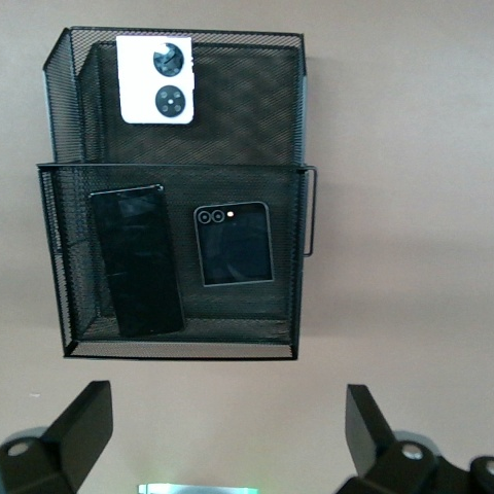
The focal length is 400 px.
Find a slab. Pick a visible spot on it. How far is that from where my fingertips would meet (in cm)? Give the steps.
Where the fingertips would meet: at (232, 393), depth ≈ 16.4 cm
Slab: at (138, 259), depth ≈ 39.7 cm
Ahead = object depth - fingertip depth = 39.7 - 16.4 = 23.3 cm
Right of the fingertips ≈ -10.9 cm
Down from the fingertips ≈ -4.9 cm
Straight-line distance = √(ahead² + right² + down²) = √(23.3² + (-10.9)² + (-4.9)²) = 26.2 cm
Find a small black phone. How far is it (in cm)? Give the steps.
Position in the image: (233, 244)
Opposite edges: (230, 203), (237, 282)
Size in pixels = √((237 - 230)² + (282 - 203)²) = 79 px
Physical size ≈ 8.0 cm
Depth = focal length · physical size / size in pixels = 400 · 8.0 / 79 = 40.5 cm
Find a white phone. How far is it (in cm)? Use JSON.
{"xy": [155, 79], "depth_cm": 40.4}
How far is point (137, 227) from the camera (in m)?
0.388
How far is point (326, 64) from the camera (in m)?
0.482
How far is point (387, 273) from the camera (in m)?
0.554
